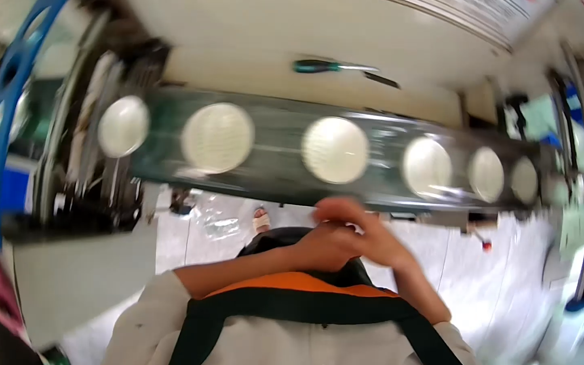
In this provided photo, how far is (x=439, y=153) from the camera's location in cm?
43.3

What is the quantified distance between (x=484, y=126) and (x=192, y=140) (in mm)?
844

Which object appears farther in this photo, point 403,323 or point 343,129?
point 343,129

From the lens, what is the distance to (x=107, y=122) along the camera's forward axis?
38.4cm

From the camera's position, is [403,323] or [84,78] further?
[84,78]

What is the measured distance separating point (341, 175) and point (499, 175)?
38.6cm

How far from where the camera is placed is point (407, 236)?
130.8 centimetres

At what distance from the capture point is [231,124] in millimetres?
397

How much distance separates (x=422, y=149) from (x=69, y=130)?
697mm

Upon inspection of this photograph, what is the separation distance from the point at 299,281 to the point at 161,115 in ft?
2.037

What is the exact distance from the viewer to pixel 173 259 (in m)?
1.263

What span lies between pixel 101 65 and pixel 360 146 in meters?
0.554

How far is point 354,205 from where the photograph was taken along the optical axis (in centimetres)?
32.3

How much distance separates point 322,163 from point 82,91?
50.3cm

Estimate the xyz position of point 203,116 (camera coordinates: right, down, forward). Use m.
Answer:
(-0.151, -0.109, 0.393)

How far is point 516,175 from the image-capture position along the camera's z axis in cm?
43.8

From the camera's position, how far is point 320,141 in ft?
1.333

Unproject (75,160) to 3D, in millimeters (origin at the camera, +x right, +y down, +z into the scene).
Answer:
(-439, -27, 364)

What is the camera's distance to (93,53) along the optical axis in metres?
0.342

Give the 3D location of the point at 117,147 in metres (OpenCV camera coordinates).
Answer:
(-0.337, -0.056, 0.392)
